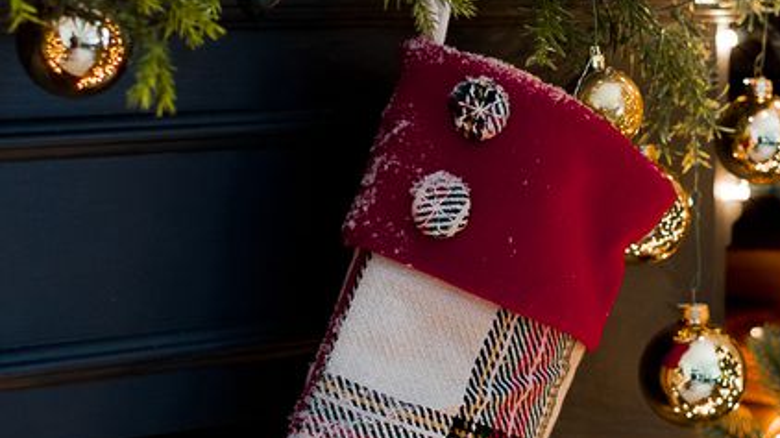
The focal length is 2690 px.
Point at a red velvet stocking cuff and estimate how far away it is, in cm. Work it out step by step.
Location: (507, 189)
Endpoints: (385, 115), (621, 259)
Apparent span = sqrt((621 - 385)^2 + (259 - 115)^2) = 276 px
Actual span ≈ 15.9 cm
Depth = focal length * actual span / apparent span = 2690 * 15.9 / 276 = 155.0 cm
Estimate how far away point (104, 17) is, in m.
1.389
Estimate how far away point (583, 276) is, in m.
1.568
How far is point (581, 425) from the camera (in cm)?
176.5
